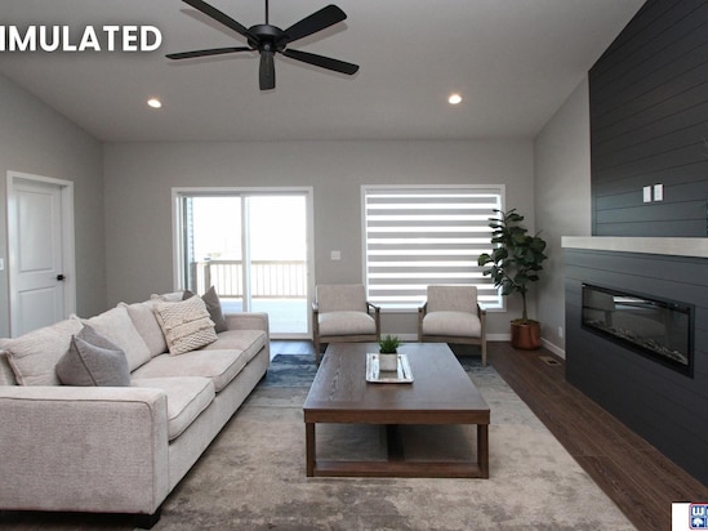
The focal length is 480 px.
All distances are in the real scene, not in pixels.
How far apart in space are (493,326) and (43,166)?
5587 mm

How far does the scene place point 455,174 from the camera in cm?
617

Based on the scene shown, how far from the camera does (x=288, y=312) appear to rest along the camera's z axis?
6.62 metres

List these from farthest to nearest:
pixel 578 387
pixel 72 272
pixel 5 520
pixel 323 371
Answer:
1. pixel 72 272
2. pixel 578 387
3. pixel 323 371
4. pixel 5 520

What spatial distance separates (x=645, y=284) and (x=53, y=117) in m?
6.02

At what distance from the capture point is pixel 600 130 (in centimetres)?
440

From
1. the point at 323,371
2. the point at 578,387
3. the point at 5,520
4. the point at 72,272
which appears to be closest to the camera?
the point at 5,520

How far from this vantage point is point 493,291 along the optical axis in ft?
20.6

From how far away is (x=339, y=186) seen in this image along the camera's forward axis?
6.26 m

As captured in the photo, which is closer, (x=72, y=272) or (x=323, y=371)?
(x=323, y=371)

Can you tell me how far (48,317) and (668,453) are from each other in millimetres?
5961

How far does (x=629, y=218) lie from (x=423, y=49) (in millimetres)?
2287

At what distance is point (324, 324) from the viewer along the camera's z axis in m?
5.22

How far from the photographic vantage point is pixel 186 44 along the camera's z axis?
423cm

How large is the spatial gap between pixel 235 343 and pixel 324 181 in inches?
117

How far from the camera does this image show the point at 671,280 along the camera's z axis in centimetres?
289

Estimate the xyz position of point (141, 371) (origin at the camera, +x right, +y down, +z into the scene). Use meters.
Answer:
(-1.42, 0.71, 3.23)

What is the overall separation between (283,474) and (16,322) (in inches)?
147

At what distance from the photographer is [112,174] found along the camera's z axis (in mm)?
6425

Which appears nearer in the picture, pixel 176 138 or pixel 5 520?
pixel 5 520

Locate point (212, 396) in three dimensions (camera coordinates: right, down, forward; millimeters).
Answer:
(-882, 817, 3000)

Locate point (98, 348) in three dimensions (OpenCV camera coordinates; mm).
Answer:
(-1351, 441, 2564)
